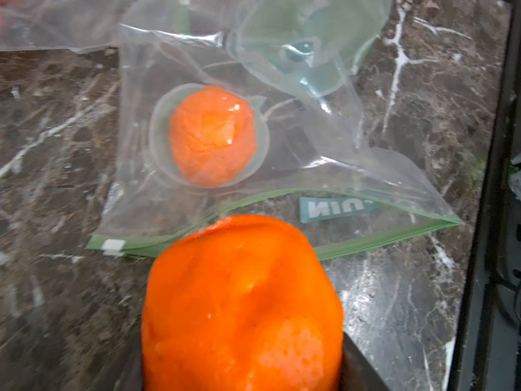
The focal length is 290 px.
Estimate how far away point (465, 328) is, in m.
0.23
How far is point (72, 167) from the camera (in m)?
0.26
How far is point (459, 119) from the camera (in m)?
0.30
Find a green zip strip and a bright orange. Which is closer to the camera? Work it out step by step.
Green zip strip: at (151, 245), depth ≈ 22.6 cm
Bright orange: at (242, 320), depth ≈ 7.6 cm
Comparison: 7.6 < 22.6
Closer: bright orange
